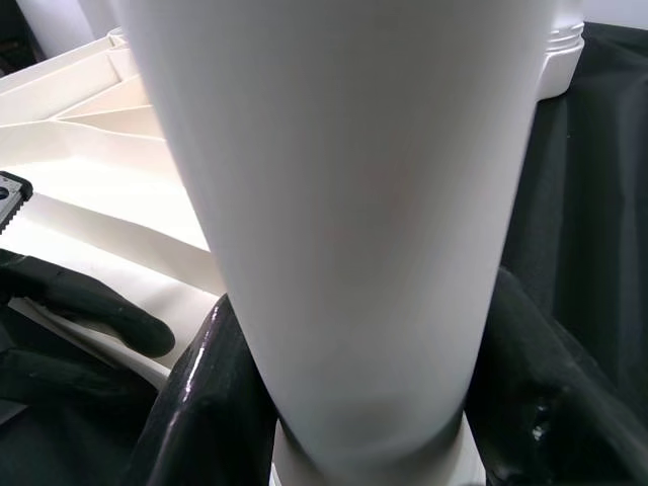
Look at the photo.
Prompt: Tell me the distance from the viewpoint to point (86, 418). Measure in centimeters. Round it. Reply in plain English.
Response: Point (86, 418) sits 18 cm from the camera.

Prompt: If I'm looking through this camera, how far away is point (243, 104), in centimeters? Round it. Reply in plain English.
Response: Relative to the camera, point (243, 104) sits at a depth of 4 cm.

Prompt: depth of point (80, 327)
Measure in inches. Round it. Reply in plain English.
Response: In camera coordinates, point (80, 327) has a depth of 8 in.

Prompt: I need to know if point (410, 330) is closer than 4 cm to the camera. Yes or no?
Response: No

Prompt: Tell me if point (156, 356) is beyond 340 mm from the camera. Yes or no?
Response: No

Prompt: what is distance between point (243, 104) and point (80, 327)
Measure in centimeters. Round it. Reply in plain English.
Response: Measured point to point, point (243, 104) and point (80, 327) are 19 cm apart.

